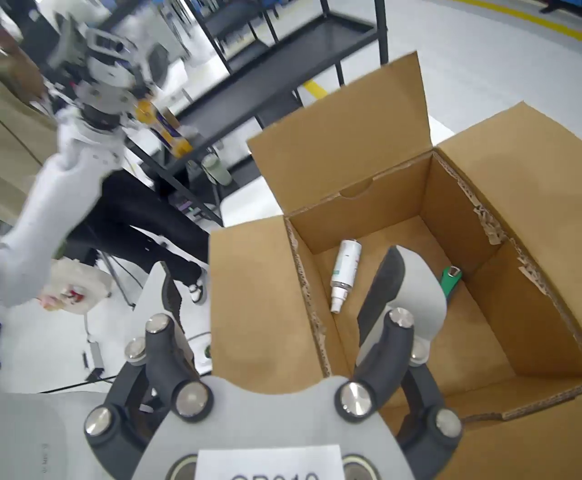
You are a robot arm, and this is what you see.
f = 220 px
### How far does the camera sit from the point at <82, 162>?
The camera is 36.4 cm from the point at <82, 162>.

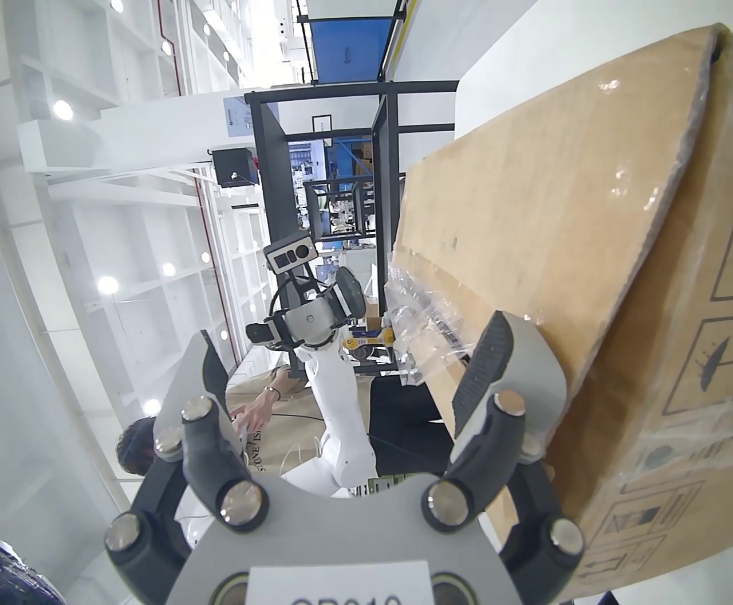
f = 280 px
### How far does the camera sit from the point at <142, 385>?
The camera is 372.0 cm from the point at <142, 385>.

